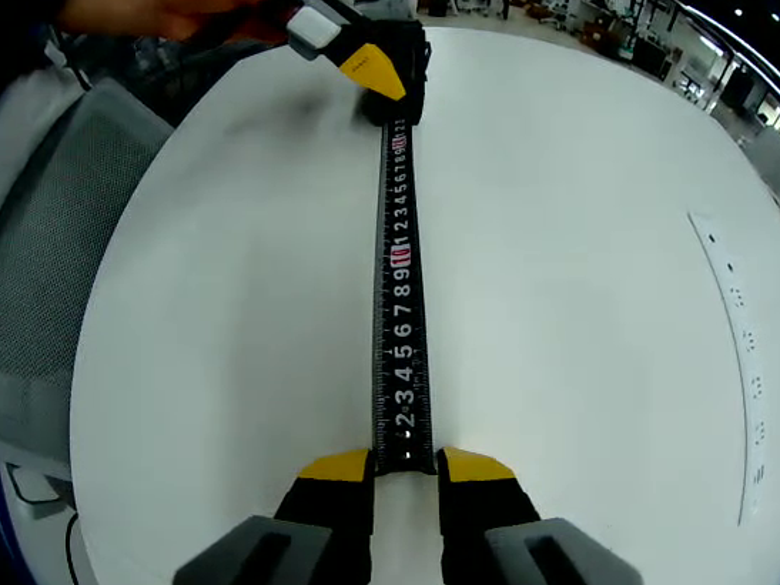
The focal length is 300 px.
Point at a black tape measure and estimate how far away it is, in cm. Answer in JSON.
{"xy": [402, 440], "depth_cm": 11.1}
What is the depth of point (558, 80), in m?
0.271
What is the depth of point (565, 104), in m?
0.242
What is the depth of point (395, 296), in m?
0.142
